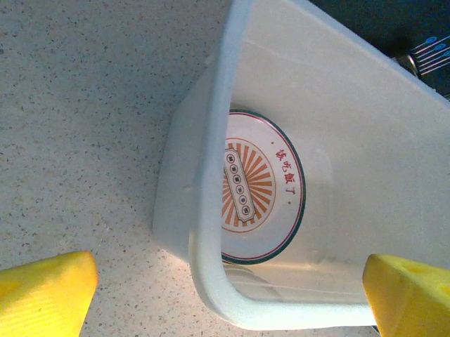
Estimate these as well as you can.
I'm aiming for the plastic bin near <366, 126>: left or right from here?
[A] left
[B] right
[B] right
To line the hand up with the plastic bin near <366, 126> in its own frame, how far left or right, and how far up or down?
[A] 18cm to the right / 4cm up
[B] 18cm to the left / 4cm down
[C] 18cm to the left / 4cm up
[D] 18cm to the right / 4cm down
[D] 18cm to the right / 4cm down
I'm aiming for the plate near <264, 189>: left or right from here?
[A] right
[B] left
[A] right
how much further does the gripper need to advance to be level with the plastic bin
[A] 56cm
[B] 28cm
[B] 28cm
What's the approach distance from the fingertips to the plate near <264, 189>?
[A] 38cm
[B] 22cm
[B] 22cm
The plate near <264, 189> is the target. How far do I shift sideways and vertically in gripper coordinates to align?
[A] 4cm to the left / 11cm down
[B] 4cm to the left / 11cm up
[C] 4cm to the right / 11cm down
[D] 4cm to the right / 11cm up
[C] 4cm to the right / 11cm down
